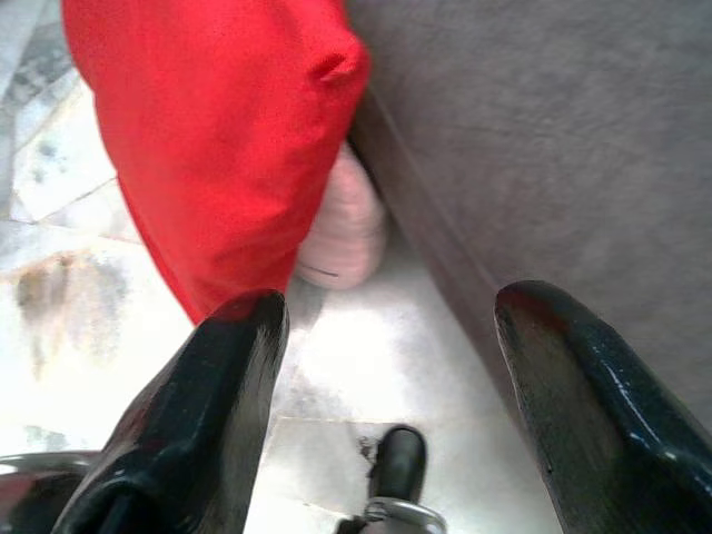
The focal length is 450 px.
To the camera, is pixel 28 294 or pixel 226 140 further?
pixel 28 294

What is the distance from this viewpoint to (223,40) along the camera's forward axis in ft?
0.779

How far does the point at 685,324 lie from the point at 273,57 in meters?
0.238

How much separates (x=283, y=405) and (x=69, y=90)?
0.695 m

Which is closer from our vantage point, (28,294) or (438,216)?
(438,216)

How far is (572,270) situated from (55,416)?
810 millimetres

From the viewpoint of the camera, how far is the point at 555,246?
229 mm

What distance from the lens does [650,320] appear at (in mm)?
212

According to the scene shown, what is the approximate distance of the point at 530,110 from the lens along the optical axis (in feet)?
0.759

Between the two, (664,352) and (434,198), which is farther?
(434,198)

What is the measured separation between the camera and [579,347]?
0.071m

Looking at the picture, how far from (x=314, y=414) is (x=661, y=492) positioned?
0.632 metres

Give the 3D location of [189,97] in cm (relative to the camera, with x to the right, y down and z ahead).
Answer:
(-9.7, -9.6, 26.7)

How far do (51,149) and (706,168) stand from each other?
3.124 feet

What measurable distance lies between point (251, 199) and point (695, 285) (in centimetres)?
24.1

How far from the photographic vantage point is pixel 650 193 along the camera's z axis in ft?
0.692

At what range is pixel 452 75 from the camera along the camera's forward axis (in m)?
0.249

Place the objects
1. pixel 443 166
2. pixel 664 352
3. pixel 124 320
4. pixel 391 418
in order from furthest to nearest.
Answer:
pixel 124 320 > pixel 391 418 > pixel 443 166 > pixel 664 352

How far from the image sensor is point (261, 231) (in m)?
0.310

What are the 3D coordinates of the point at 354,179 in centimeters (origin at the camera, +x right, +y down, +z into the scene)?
(0.0, -6.2, 35.0)

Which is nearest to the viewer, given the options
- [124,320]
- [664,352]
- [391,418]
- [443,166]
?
[664,352]

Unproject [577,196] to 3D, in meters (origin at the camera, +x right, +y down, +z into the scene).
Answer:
(0.110, -0.031, 0.222)

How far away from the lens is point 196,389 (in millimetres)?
62
